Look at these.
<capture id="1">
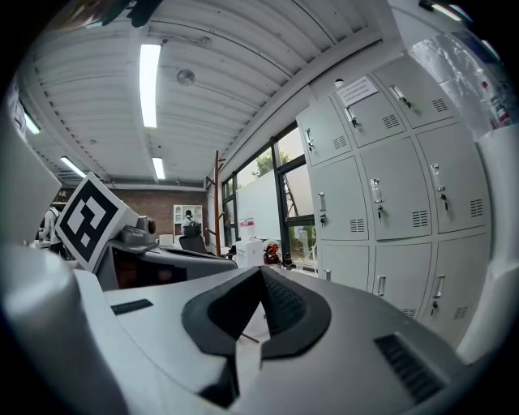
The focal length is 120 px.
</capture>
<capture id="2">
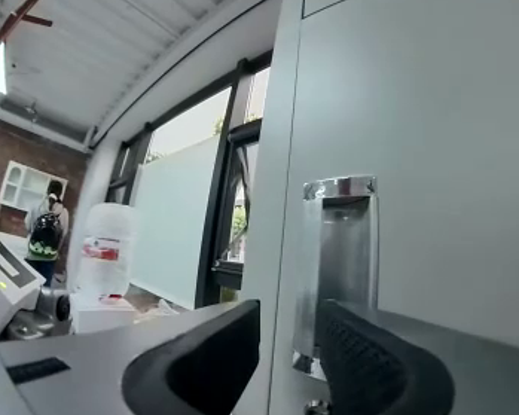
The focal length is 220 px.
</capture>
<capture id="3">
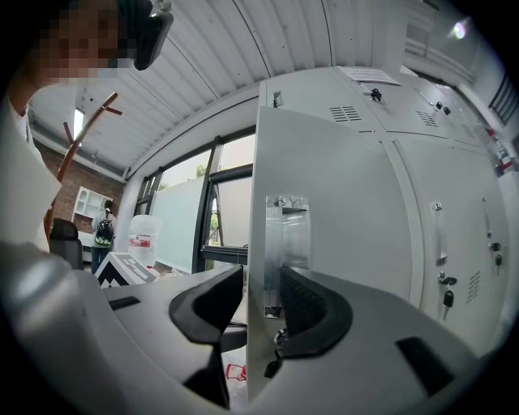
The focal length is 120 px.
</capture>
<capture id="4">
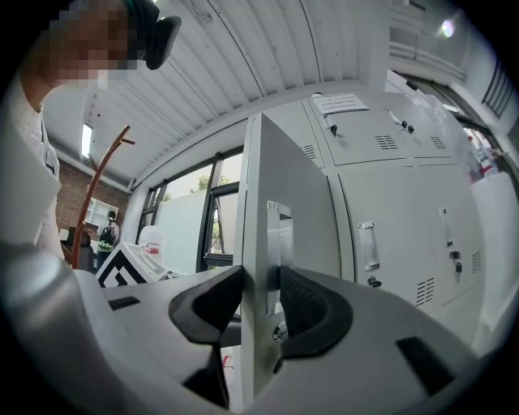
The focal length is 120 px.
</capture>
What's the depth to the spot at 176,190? 6.9 ft
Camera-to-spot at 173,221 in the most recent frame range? 5.8 ft
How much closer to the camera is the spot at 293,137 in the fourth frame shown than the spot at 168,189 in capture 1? 10.7 ft
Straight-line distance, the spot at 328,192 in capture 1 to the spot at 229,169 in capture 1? 10.0 ft
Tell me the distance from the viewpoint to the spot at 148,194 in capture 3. 7.3 ft
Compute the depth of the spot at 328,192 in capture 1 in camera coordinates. 2.1 ft
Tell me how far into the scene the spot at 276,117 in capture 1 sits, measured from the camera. 5.4 ft
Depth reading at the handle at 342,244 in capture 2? 0.4 ft
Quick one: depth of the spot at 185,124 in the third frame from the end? 6.8 ft
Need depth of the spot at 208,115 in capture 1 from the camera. 5.6 ft
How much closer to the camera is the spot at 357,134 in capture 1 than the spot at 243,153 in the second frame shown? 3.0 ft
